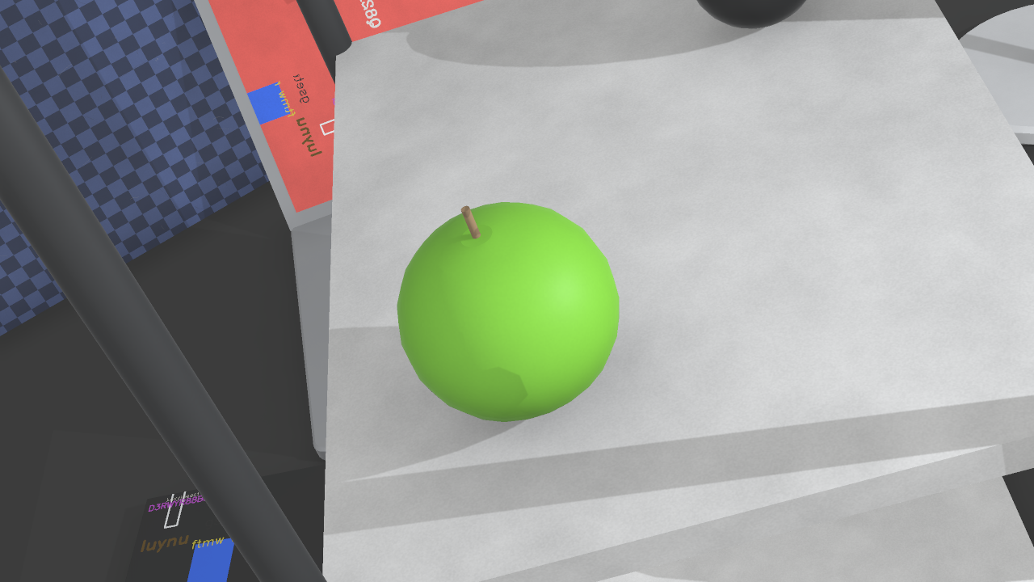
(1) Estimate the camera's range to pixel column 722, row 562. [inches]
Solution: 28.4 inches
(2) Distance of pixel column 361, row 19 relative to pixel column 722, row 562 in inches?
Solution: 18.6 inches
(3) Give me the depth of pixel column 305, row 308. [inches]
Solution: 38.2 inches
